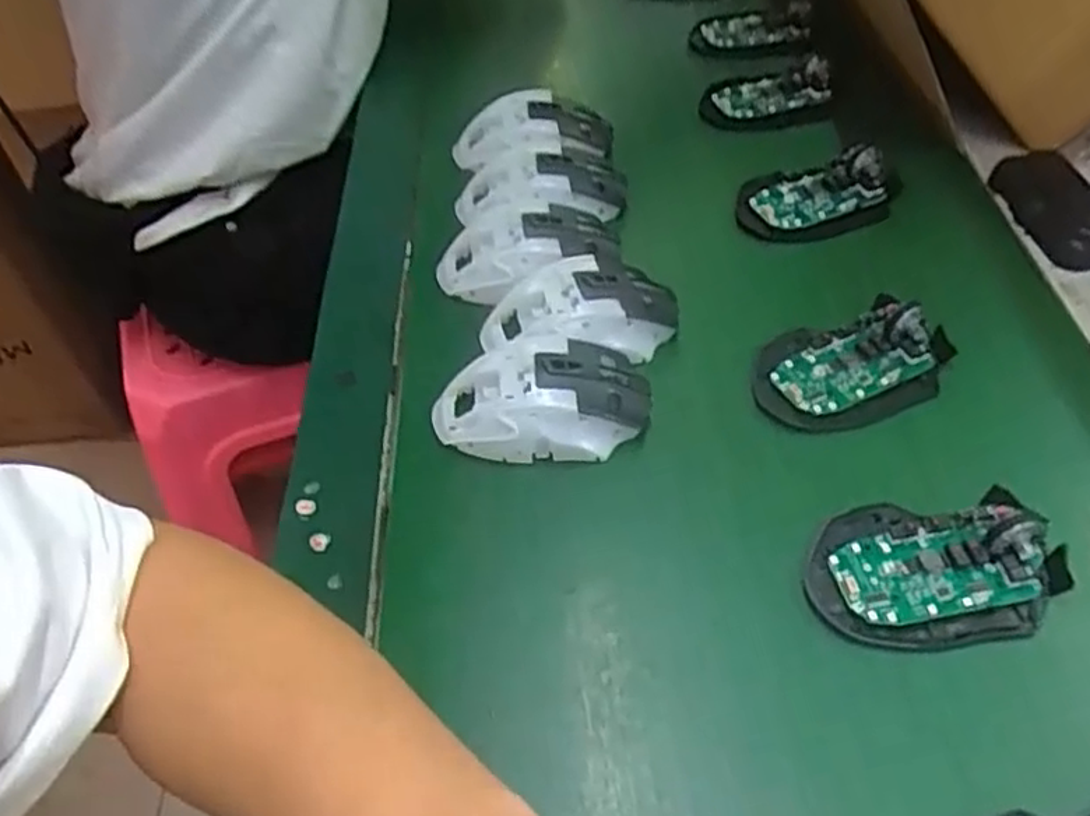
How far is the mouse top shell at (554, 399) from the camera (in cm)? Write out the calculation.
Endpoints: (431, 407), (651, 407)
Actual size ≈ 12.1 cm
Size in pixels = 651 - 431 = 220 px
Focal length ≈ 870 px
Distance = focal length * actual size / size in pixels = 870 * 12.1 / 220 = 47.9 cm
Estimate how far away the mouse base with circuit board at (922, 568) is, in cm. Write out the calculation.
Endpoints: (805, 594), (1067, 553)
Actual size ≈ 12.3 cm
Size in pixels = sqrt((1067 - 805)^2 + (594 - 553)^2) = 265 px
Distance = focal length * actual size / size in pixels = 870 * 12.3 / 265 = 40.4 cm
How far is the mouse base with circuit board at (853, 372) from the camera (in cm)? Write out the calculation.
Endpoints: (757, 406), (944, 330)
Actual size ≈ 11.4 cm
Size in pixels = sqrt((944 - 757)^2 + (406 - 330)^2) = 202 px
Distance = focal length * actual size / size in pixels = 870 * 11.4 / 202 = 49.1 cm
